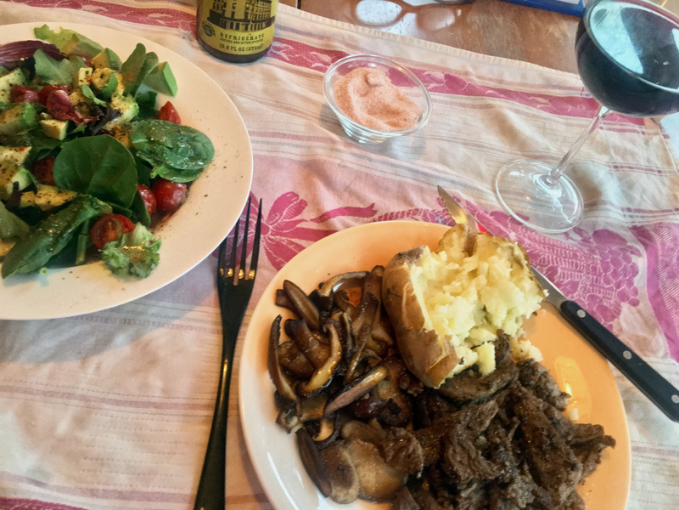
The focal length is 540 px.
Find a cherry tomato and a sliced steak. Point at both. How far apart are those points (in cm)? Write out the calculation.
Cherry tomato: at (109, 229), depth ≈ 31.6 cm
Sliced steak: at (451, 422), depth ≈ 29.2 cm
Difference across the image ≈ 21.9 cm
Depth difference = 31.6 - 29.2 = 2.4 cm
Distance = √(difference across the image² + depth difference²) = √(21.9² + 2.4²) = 22.0 cm
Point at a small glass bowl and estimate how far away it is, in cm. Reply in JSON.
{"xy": [396, 80], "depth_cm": 50.6}
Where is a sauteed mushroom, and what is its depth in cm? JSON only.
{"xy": [276, 365], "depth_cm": 29.5}
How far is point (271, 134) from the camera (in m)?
0.449
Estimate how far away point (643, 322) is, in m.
0.403
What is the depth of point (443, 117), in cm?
50.0
